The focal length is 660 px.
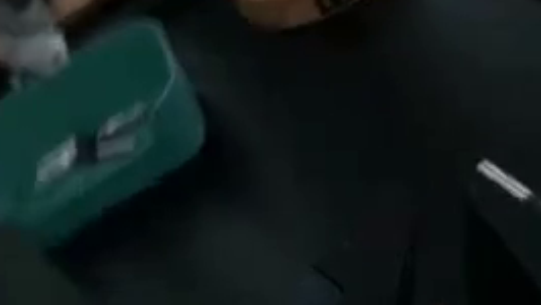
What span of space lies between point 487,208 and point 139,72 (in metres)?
0.418

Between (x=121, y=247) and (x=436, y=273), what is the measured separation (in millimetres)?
203

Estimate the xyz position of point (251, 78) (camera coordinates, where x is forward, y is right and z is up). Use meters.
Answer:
(0.472, -0.012, 0.053)

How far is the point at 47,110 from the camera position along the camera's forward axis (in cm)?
49.1

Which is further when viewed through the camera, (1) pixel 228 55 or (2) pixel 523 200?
(1) pixel 228 55

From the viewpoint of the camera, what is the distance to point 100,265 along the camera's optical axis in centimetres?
42.9

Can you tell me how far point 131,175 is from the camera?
1.410ft

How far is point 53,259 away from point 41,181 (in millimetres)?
68

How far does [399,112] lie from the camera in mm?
392

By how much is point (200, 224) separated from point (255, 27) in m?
0.172

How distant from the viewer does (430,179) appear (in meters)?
0.353

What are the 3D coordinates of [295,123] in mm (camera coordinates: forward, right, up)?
(427, 17, 19)

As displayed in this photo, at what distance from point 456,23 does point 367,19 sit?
6.8cm

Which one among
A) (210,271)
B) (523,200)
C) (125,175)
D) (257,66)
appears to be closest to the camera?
(523,200)

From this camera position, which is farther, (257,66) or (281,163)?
(257,66)

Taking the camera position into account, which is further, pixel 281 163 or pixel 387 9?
pixel 387 9

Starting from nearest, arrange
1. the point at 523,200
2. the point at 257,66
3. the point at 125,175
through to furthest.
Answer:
the point at 523,200, the point at 125,175, the point at 257,66

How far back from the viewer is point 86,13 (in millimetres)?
625

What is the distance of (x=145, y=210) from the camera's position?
1.441 ft

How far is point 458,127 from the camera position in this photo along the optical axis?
36.5 cm

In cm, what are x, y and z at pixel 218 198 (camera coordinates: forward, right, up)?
(41.8, -3.0, -2.7)

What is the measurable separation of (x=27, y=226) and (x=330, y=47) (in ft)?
0.727

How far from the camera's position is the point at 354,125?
402 millimetres
